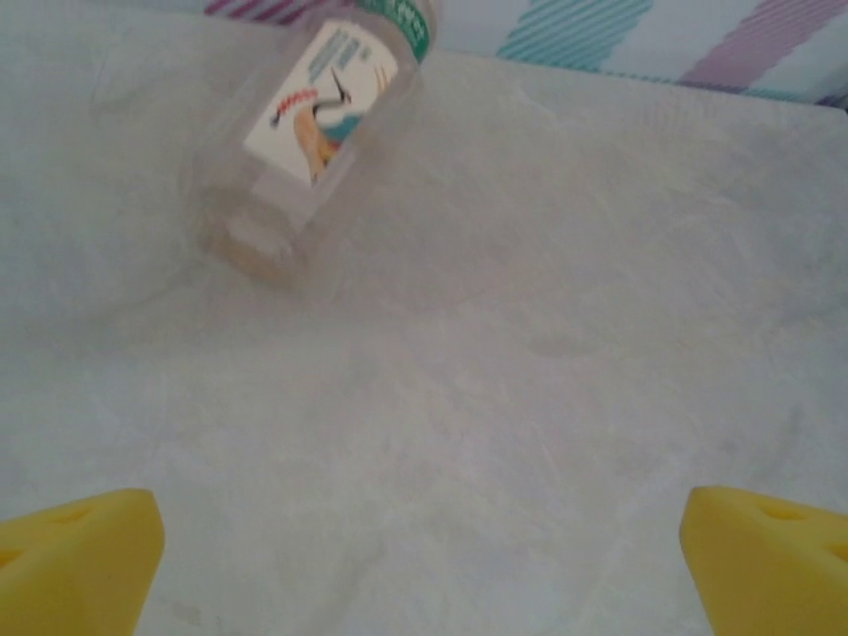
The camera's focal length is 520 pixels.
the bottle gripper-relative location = 4.7 centimetres to the left; 4.5 centimetres up; 10.4 centimetres forward.
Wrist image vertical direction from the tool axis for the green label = Up.
